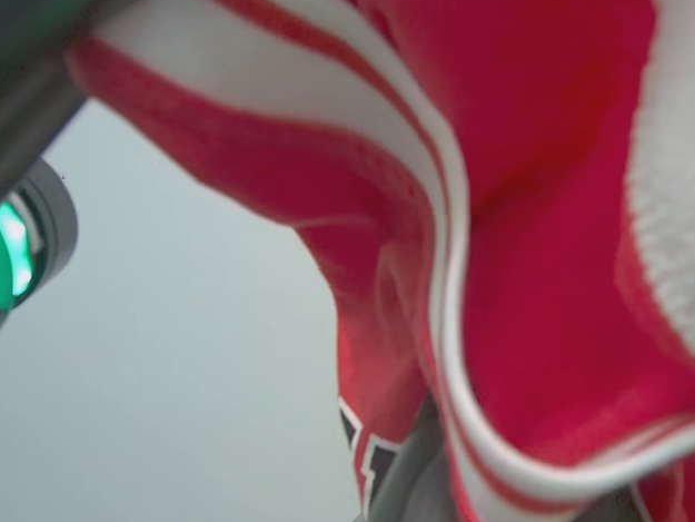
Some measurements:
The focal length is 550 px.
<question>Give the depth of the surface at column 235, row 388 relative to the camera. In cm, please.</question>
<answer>66.6 cm.</answer>
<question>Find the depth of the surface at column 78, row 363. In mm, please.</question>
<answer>592 mm.</answer>
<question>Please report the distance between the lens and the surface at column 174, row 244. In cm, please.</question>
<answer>64.1 cm.</answer>
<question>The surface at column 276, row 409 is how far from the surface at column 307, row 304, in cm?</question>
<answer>13.3 cm.</answer>
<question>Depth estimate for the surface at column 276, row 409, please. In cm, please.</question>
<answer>69.4 cm.</answer>
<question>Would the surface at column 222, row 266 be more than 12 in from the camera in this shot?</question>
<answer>Yes.</answer>
